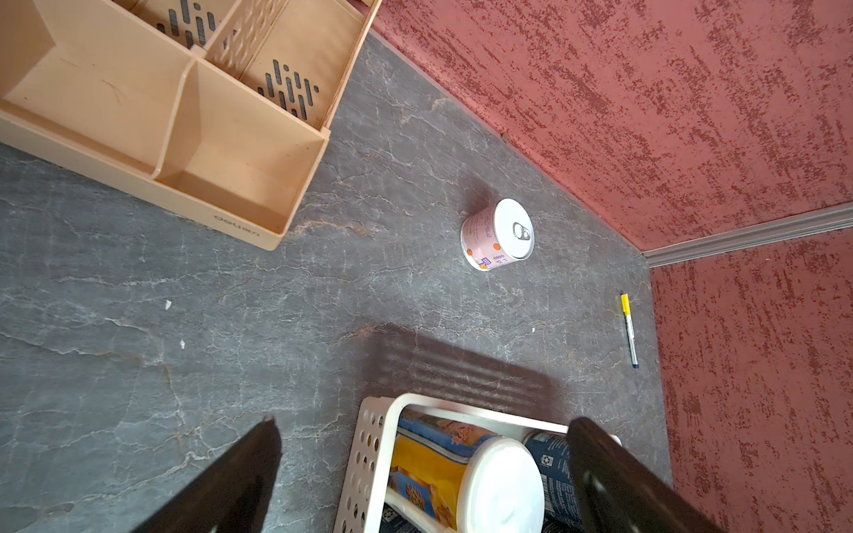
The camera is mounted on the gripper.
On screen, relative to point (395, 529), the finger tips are higher.
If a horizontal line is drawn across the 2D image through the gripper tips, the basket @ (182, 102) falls above it.
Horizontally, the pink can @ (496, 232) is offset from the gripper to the right.
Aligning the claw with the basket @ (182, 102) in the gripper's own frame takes 6 inches to the left and 3 inches up.
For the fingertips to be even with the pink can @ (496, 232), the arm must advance 11 inches.
